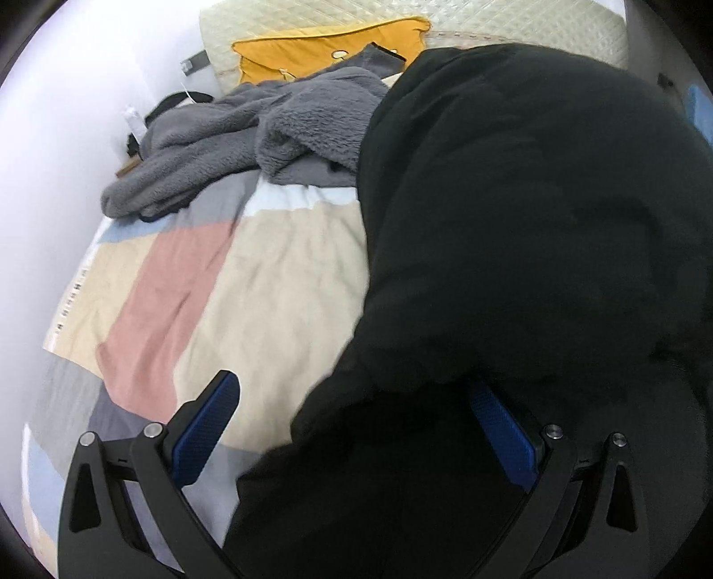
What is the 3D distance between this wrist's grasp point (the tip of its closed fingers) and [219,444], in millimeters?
103

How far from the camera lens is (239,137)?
348 millimetres

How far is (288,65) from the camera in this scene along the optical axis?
0.613 m

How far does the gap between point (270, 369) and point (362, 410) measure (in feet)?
0.276

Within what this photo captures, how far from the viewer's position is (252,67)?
625 millimetres

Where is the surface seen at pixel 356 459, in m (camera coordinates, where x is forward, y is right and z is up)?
(0.105, 0.002, -0.073)

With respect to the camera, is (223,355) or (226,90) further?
(226,90)

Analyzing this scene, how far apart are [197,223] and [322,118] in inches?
8.32

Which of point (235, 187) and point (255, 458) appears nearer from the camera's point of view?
point (255, 458)

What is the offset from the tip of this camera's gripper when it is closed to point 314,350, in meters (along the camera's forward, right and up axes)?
(0.054, -0.026, -0.004)

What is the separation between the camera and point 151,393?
168mm

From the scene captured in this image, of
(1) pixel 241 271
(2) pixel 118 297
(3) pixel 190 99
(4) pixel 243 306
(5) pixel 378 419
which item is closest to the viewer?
(5) pixel 378 419

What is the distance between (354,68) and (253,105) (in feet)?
0.624

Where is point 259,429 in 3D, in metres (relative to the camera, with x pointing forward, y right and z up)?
(0.149, -0.058, -0.084)

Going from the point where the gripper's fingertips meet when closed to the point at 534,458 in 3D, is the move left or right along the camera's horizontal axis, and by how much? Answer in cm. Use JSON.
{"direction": "right", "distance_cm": 5.2}

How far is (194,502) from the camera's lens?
0.114 m

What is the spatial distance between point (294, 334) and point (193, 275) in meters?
0.157

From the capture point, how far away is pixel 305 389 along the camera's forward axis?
168 millimetres

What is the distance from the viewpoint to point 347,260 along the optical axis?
23.0 cm

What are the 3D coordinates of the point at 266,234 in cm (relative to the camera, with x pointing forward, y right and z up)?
(27.3, -9.0, 6.2)

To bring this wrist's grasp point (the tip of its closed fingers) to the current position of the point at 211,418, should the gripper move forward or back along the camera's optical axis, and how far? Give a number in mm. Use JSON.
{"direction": "back", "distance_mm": 48}

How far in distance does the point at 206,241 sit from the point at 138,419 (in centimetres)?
21.6

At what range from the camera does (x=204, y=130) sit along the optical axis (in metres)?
0.361

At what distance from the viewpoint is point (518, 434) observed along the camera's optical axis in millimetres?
65

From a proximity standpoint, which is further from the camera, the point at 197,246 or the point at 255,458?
the point at 197,246

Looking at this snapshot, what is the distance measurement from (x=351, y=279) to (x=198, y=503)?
0.201m

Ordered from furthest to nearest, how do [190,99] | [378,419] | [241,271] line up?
[190,99], [241,271], [378,419]
